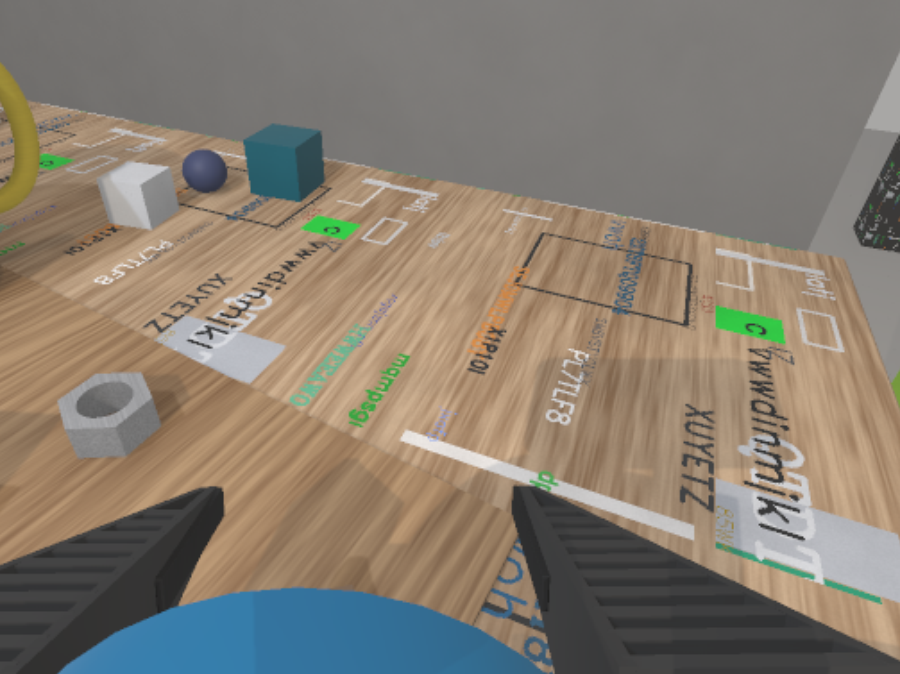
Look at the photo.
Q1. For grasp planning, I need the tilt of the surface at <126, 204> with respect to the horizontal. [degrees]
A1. 90 degrees

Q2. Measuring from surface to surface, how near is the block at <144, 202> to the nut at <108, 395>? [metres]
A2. 0.14 m

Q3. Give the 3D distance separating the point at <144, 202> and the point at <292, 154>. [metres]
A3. 0.08 m

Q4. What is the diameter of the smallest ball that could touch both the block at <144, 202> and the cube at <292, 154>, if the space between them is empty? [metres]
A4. 0.04 m

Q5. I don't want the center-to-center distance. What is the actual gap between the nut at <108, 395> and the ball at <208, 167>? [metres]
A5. 0.17 m

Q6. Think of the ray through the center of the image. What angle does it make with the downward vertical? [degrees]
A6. 52 degrees

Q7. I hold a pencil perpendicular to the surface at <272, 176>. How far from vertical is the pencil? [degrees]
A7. 90 degrees

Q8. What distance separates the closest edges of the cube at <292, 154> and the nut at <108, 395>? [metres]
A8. 0.17 m

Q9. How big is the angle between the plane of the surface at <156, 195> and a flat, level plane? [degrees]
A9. 90 degrees

